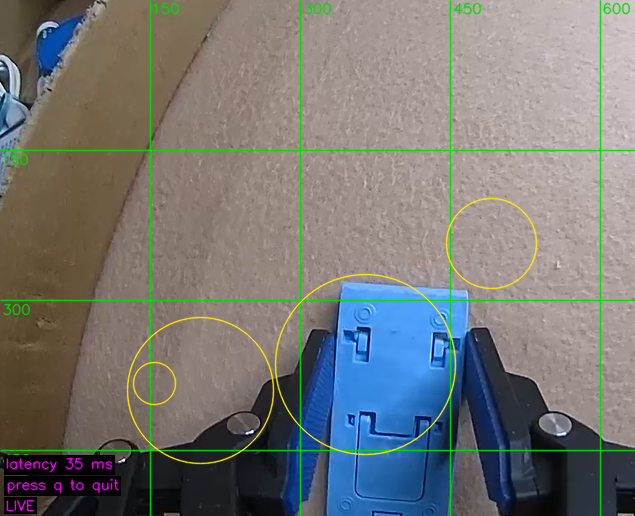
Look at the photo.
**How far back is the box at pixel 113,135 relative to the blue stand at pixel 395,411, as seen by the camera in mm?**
Approximately 24 millimetres.

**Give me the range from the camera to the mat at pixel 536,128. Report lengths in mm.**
Approximately 132 millimetres.

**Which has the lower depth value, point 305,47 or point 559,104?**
Point 559,104.

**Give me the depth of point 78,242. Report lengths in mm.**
Approximately 138 millimetres.

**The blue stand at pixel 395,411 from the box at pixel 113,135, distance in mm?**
Approximately 129 millimetres.

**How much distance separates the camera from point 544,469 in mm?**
Approximately 65 millimetres.

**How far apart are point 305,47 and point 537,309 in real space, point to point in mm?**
Approximately 131 millimetres.

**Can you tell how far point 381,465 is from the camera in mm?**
Approximately 114 millimetres.

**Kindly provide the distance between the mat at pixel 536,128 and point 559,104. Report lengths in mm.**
Approximately 15 millimetres.

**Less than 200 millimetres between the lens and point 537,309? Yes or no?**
Yes.

